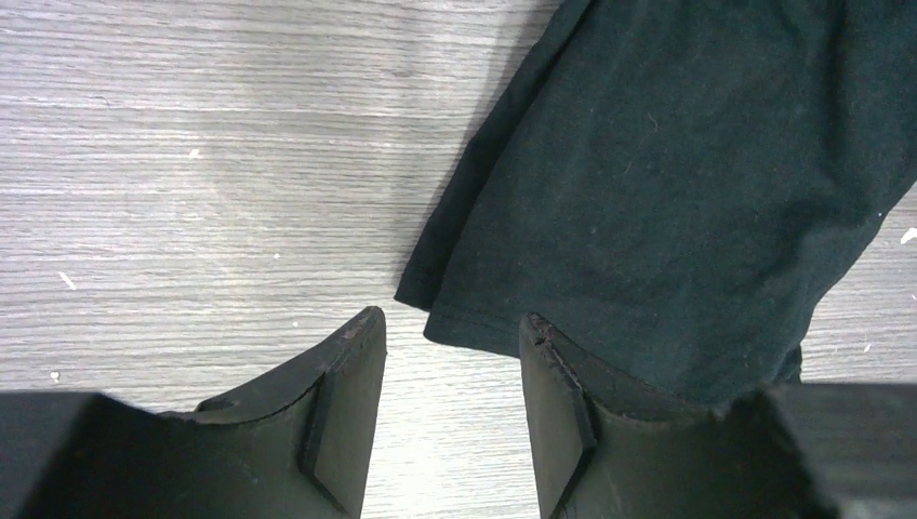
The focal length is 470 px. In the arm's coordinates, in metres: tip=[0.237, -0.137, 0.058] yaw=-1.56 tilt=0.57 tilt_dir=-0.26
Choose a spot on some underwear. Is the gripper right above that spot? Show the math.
Underwear: pixel (670, 184)
Going straight down, the gripper lands at: (435, 276)
Gap right in the image ≈ 0.093 m
Gap up in the image ≈ 0.035 m
Image right, in the arm's axes = (cos(yaw), sin(yaw)) = (cos(-1.56), sin(-1.56)) = (0.011, -1.000)
Image up, in the arm's axes = (-sin(yaw), cos(yaw)) = (1.000, 0.011)
Move = gap right × image right + gap up × image up = 0.093 × (0.011, -1.000) + 0.035 × (1.000, 0.011) = (0.036, -0.093) m
Goal = tip + move = (0.237, -0.137) + (0.036, -0.093) = (0.273, -0.230) m
Distance to move = √(0.036² + (-0.093)²) = 0.100 m
Lined up (within 0.02 m)? 0.100 ≥ 0.02, so no
